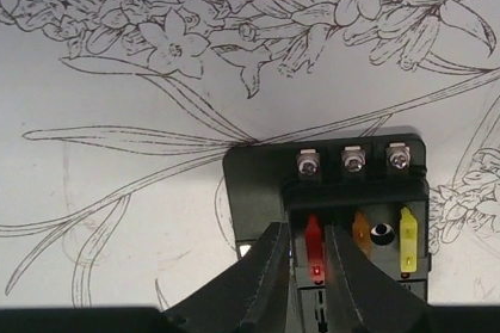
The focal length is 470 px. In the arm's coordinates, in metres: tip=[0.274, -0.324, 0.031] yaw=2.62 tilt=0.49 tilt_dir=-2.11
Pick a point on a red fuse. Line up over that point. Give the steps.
Red fuse: pixel (313, 238)
Spot straight below the gripper: (291, 223)
Offset right in the image: about 0.007 m
Offset up in the image: about -0.003 m
Image right, in the arm's axes = (cos(yaw), sin(yaw)) = (cos(2.62), sin(2.62)) = (-0.867, 0.498)
Image up, in the arm's axes = (-sin(yaw), cos(yaw)) = (-0.498, -0.867)
Move = offset right * image right + offset up * image up = 0.007 * (-0.867, 0.498) + (-0.003) * (-0.498, -0.867) = (-0.005, 0.006) m
Target = tip + move = (0.274, -0.324) + (-0.005, 0.006) = (0.269, -0.318) m
Length of the move = sqrt((-0.005)^2 + 0.006^2) = 0.008 m
Lined up before the move (within 0.02 m)? 0.008 < 0.02, so yes
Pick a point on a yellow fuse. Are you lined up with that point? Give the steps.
Yellow fuse: pixel (406, 240)
Spot straight below the gripper: (291, 223)
Offset right in the image: about 0.038 m
Offset up in the image: about -0.004 m
Image right, in the arm's axes = (cos(yaw), sin(yaw)) = (cos(2.62), sin(2.62)) = (-0.867, 0.498)
Image up, in the arm's axes = (-sin(yaw), cos(yaw)) = (-0.498, -0.867)
Move = offset right * image right + offset up * image up = 0.038 * (-0.867, 0.498) + (-0.004) * (-0.498, -0.867) = (-0.031, 0.022) m
Target = tip + move = (0.274, -0.324) + (-0.031, 0.022) = (0.243, -0.302) m
Length of the move = sqrt((-0.031)^2 + 0.022^2) = 0.038 m
Lined up (within 0.02 m)? 0.038 >= 0.02, so no
